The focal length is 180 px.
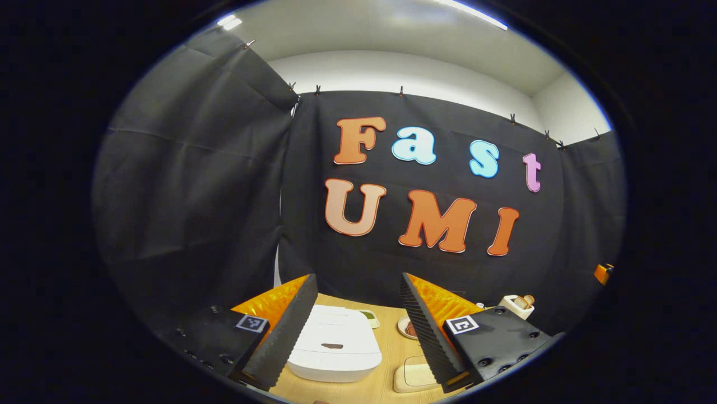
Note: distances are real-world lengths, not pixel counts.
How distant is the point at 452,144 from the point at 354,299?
108.8 centimetres

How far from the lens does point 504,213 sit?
2.323 ft

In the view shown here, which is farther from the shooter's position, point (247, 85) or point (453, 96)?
point (453, 96)

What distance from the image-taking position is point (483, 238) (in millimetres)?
732

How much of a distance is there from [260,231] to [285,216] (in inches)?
7.79

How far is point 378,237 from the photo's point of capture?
0.854 metres

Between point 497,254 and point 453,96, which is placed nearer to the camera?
point 497,254

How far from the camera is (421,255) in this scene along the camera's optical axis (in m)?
0.803

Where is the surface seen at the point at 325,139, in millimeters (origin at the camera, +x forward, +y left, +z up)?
(937, 189, 408)

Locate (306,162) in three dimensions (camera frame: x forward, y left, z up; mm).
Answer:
(977, 303, 268)

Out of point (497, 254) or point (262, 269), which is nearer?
point (497, 254)

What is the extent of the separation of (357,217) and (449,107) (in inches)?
34.58

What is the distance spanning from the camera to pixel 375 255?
85.6cm

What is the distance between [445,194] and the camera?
78.8cm

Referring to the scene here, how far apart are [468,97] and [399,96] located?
504 mm

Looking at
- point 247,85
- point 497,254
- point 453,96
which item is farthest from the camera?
point 453,96

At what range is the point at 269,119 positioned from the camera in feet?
2.562

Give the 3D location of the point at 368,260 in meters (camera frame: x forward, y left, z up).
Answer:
(0.865, -0.045, -0.327)

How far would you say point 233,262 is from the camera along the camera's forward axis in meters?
0.658

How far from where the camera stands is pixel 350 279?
890 mm

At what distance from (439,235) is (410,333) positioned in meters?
0.517

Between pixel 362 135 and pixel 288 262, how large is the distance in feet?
3.164

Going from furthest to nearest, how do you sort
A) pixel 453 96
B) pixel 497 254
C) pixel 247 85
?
pixel 453 96 > pixel 497 254 > pixel 247 85
